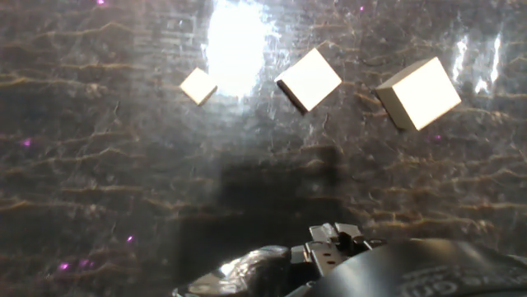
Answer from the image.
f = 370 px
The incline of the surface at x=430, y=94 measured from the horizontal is 1°.
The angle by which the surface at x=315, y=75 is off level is 1°.
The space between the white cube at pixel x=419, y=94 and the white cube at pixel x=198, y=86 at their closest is 20 cm.
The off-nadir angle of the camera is 8°.
